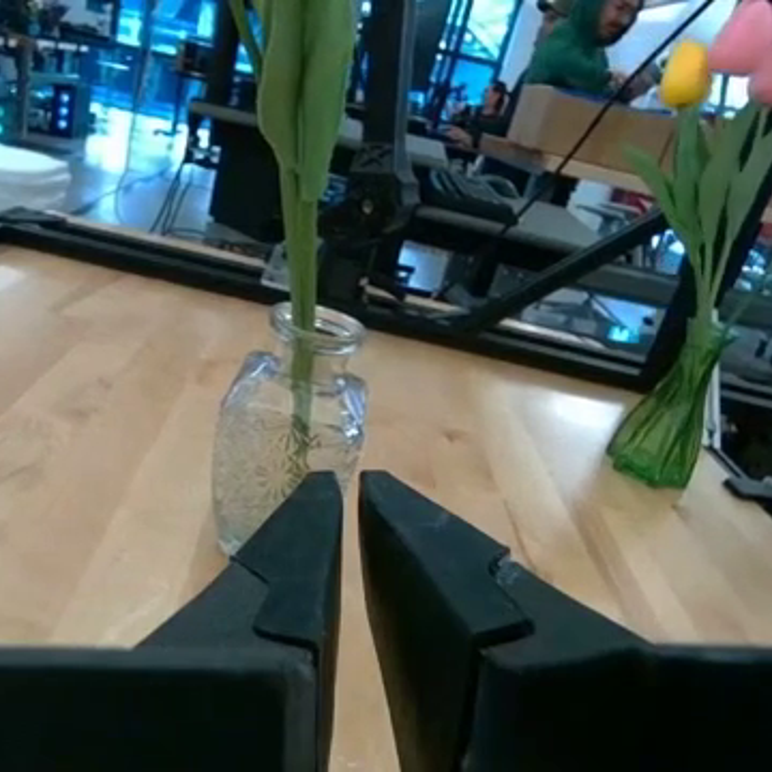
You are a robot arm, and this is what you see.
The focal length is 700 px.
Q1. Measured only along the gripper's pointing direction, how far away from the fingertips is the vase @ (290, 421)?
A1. The fingertips would come level with the vase @ (290, 421) after a forward move of 7.8 in.

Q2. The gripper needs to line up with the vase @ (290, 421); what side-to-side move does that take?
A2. The lateral move that lines the hand up with the vase @ (290, 421) is 0.3 in left.

